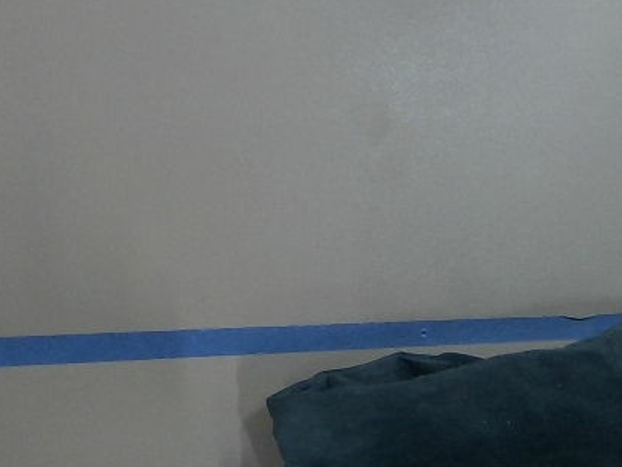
<question>What's the camera depth reading for the spot at pixel x=473, y=426? Roughly is fine.</question>
<answer>261mm.</answer>
<question>Determine whether the spot at pixel x=9, y=385 is positioned farther from the camera than the spot at pixel x=357, y=40.</question>
<answer>No.</answer>
<question>The spot at pixel x=359, y=438 or the spot at pixel x=538, y=254: which one is nearer the camera?</question>
<answer>The spot at pixel x=359, y=438.</answer>
<question>how far the spot at pixel x=366, y=421 from the spot at pixel x=359, y=438
Roughly is fine.</question>
<answer>6mm.</answer>
<question>Say the depth of the spot at pixel x=70, y=177. Roughly is fine.</question>
<answer>262mm.</answer>
<question>Find the distance between the spot at pixel x=366, y=421 and the camera. Roughly is fine.</question>
<answer>254mm.</answer>
<question>how far the spot at pixel x=473, y=426 from the spot at pixel x=538, y=254
Roughly is fine.</question>
<answer>86mm.</answer>
